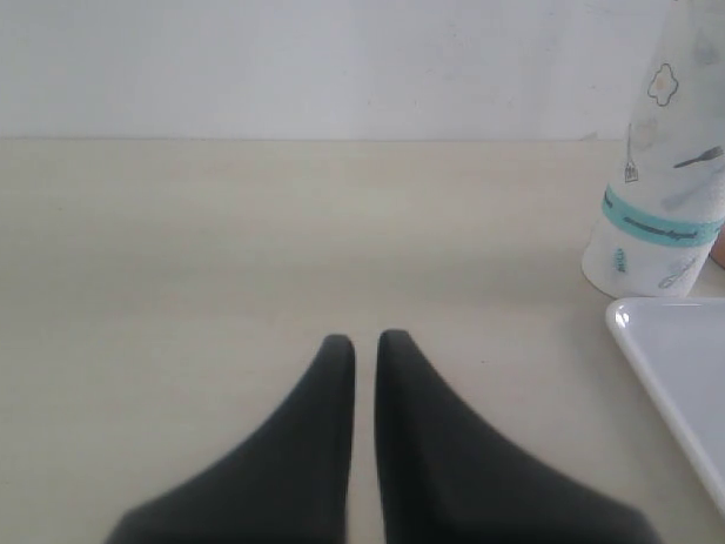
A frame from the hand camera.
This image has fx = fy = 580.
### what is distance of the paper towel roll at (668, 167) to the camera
Its depth is about 37.1 centimetres.

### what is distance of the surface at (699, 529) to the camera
Its depth is about 29.5 centimetres.

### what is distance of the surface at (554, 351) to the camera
Its depth is about 39.5 centimetres.

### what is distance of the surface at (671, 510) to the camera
Its depth is about 30.3 centimetres.

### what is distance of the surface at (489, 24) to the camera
Its depth is about 60.5 centimetres.

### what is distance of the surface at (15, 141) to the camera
Its depth is about 64.1 centimetres.

